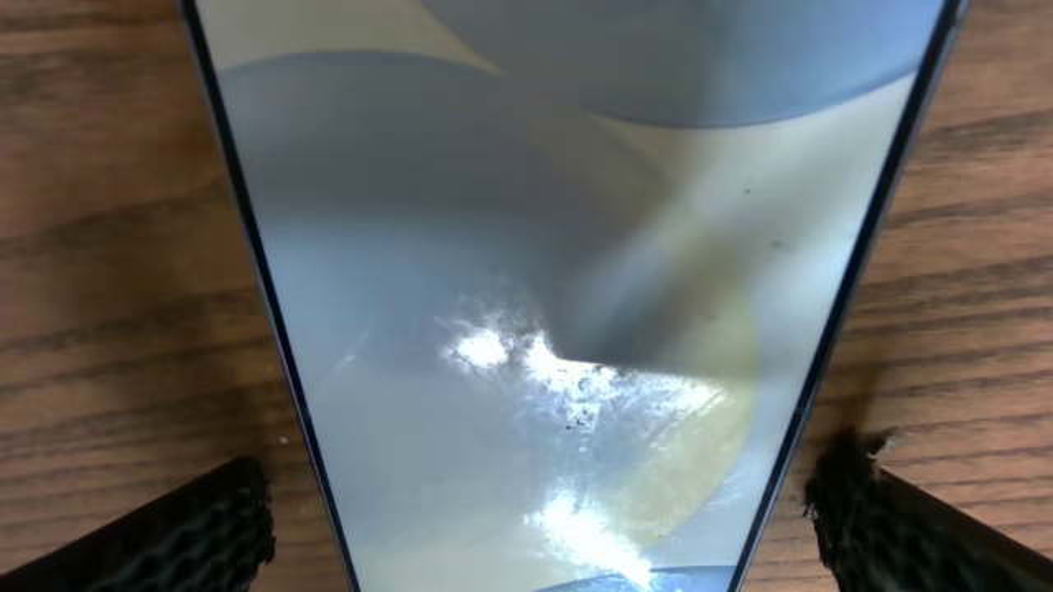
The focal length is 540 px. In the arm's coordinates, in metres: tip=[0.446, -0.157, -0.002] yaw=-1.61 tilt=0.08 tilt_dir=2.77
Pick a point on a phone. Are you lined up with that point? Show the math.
Phone: at (565, 186)
Spot straight below the gripper: (522, 476)
Error right in the picture ≈ 0.005 m
Error up in the picture ≈ 0.054 m
Picture right, in the arm's axes = (cos(yaw), sin(yaw)) = (cos(-1.61), sin(-1.61)) = (-0.039, -0.999)
Picture up, in the arm's axes = (-sin(yaw), cos(yaw)) = (0.999, -0.039)
Move = error right · picture right + error up · picture up = 0.005 · (-0.039, -0.999) + 0.054 · (0.999, -0.039) = (0.054, -0.007) m
Goal = tip + move = (0.446, -0.157) + (0.054, -0.007) = (0.500, -0.164) m
Length of the move = √(0.054² + (-0.007)²) = 0.054 m
Lined up (within 0.02 m)? 0.054 ≥ 0.02, so no
